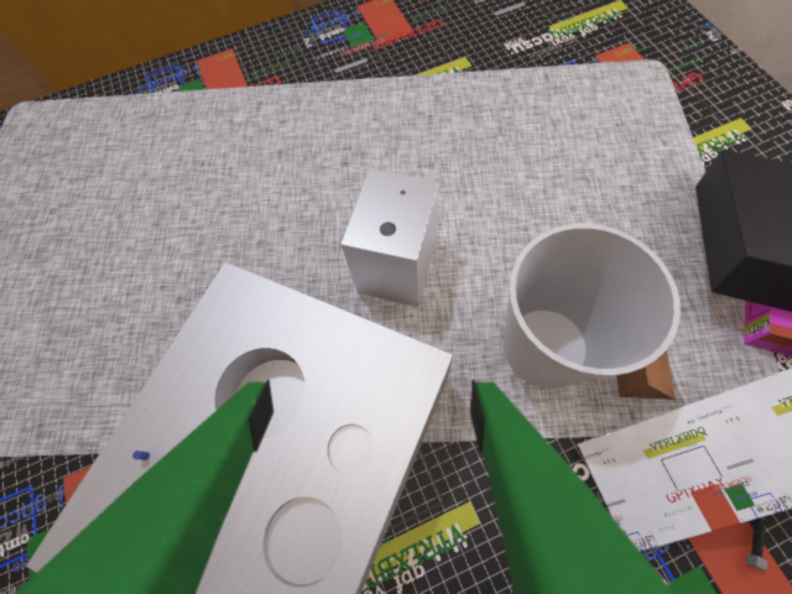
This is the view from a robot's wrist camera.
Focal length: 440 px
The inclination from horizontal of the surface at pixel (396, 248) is 1 deg.
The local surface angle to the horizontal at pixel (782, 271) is 73 deg.
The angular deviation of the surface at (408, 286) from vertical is 0 deg.
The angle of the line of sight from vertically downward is 23 deg.
